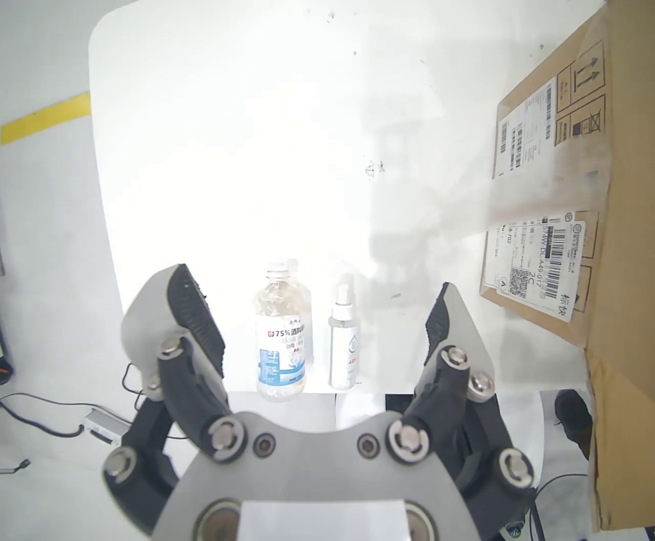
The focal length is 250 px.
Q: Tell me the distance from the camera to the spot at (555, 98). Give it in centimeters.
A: ~17.3 centimeters
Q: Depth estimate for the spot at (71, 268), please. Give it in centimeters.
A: ~109.2 centimeters
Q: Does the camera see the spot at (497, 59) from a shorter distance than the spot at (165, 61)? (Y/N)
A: Y
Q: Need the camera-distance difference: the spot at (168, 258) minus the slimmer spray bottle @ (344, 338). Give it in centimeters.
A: ~5.1 centimeters
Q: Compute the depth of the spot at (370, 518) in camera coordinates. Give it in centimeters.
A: ~4.3 centimeters
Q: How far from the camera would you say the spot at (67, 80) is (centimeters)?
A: ~95.3 centimeters
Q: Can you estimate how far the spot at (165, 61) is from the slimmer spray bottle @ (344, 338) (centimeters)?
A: ~44.9 centimeters
